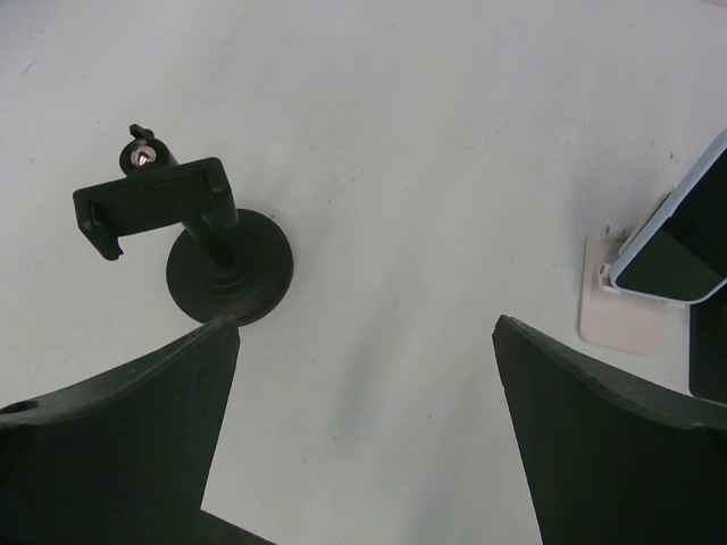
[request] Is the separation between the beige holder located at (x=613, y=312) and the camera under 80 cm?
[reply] Yes
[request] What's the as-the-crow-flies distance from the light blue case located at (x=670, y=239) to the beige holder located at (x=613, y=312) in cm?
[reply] The distance of the light blue case located at (x=670, y=239) from the beige holder located at (x=613, y=312) is about 10.0 cm.
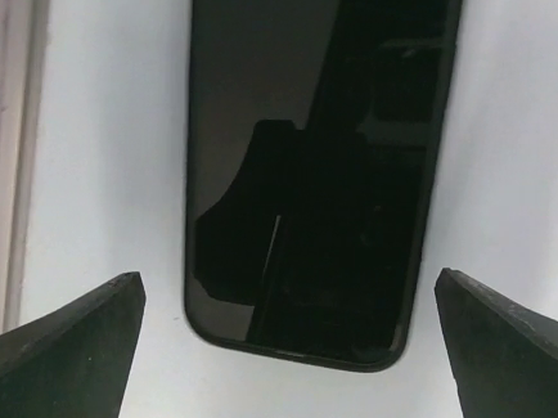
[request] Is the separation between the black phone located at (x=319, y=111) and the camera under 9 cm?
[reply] No
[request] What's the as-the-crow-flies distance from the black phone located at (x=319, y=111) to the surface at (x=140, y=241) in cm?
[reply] The distance of the black phone located at (x=319, y=111) from the surface at (x=140, y=241) is about 7.7 cm.
